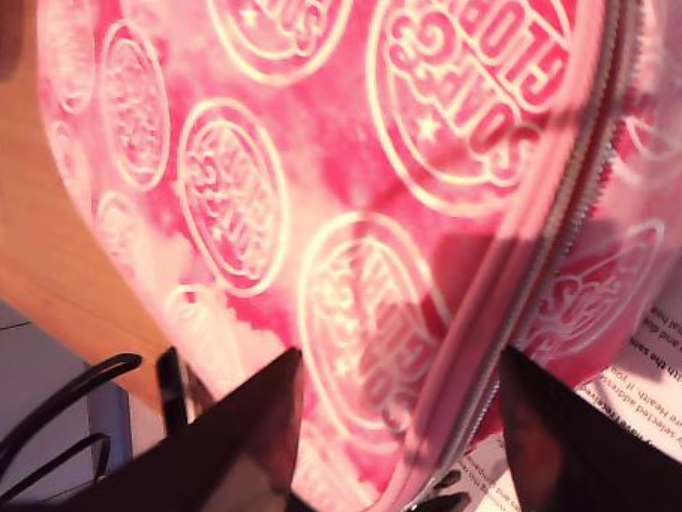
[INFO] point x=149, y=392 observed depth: 50 centimeters
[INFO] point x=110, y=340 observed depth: 54 centimeters
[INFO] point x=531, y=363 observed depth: 12 centimeters
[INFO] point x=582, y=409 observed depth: 10 centimeters
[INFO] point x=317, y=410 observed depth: 16 centimeters
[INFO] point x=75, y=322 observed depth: 59 centimeters
